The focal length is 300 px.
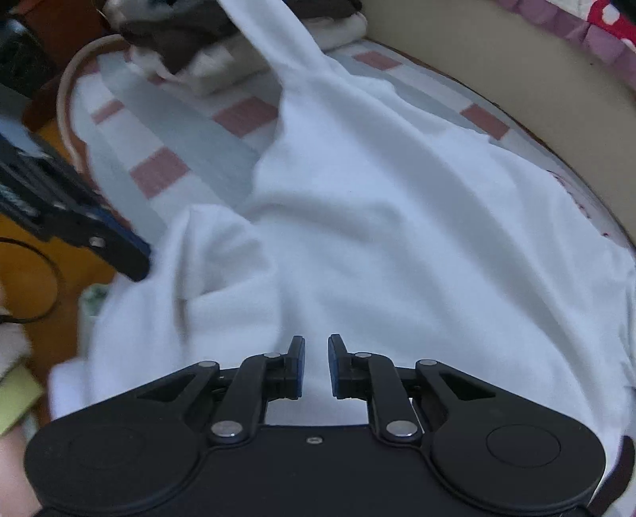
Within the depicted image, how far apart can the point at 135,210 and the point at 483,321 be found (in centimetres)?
32.7

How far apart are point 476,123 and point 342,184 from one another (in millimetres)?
267

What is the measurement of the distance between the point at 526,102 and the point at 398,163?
1.040 ft

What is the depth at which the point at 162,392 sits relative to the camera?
0.07 meters

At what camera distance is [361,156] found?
0.23 metres

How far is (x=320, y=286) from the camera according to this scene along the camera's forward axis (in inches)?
8.05

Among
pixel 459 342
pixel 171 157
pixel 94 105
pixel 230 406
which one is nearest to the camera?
pixel 230 406

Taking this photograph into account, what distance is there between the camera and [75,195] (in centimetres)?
15.1

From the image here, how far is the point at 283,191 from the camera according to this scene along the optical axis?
210 mm

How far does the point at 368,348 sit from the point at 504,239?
13.5 centimetres

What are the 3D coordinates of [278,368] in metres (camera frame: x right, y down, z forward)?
(-0.013, 0.032, 0.097)

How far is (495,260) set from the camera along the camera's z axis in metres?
0.20

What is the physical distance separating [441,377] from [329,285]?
0.13 meters

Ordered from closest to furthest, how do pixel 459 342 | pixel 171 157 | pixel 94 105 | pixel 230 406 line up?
pixel 230 406 → pixel 459 342 → pixel 171 157 → pixel 94 105

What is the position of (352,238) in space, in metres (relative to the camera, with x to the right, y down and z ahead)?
(0.025, -0.027, 0.211)

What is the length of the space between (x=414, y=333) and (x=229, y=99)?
351 mm

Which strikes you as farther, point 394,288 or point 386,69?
point 386,69

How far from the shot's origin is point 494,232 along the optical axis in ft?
0.65

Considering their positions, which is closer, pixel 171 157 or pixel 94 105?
pixel 171 157

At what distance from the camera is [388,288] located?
204 mm

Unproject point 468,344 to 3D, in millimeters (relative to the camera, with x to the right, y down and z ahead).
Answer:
(108, 49, 188)

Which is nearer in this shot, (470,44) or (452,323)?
(452,323)

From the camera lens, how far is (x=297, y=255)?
211 mm
